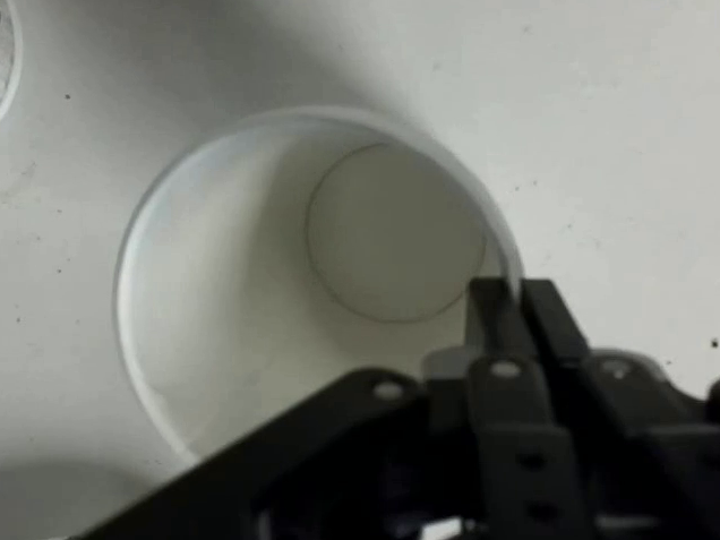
(1) Need to know the nearer one: the spot at pixel [319, 446] or the spot at pixel [6, 505].
Solution: The spot at pixel [319, 446] is in front.
(2) Not the pixel distance, the real one: how far is the spot at pixel [319, 446] from the spot at pixel [456, 220]?
Solution: Estimated: 18.2 centimeters.
(3) Find out if the spot at pixel [541, 178] is farther than 10 centimeters from the camera
Solution: Yes
(4) Determine the additional camera distance of the spot at pixel [622, 290] over the spot at pixel [494, 506].
Solution: Approximately 20.3 centimeters.
(5) What is the distance between the camera and the spot at pixel [456, 220]?
Solution: I'd say 28.0 centimeters.
(6) Estimate depth: the spot at pixel [57, 353].
Solution: I'd say 32.1 centimeters.
(7) Based on this photo, what's the distance between the spot at pixel [6, 505] and the spot at pixel [622, 290]?
Solution: I'd say 25.7 centimeters.
